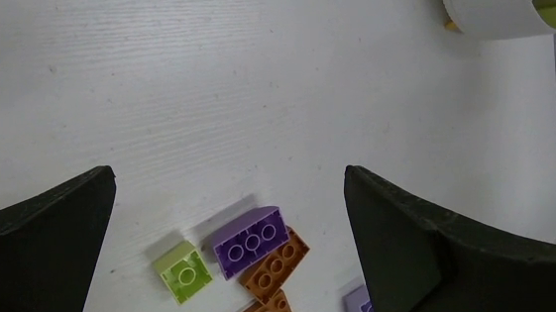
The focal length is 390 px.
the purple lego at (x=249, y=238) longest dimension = 0.06 m
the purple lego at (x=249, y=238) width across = 0.04 m
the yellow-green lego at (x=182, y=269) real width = 0.03 m
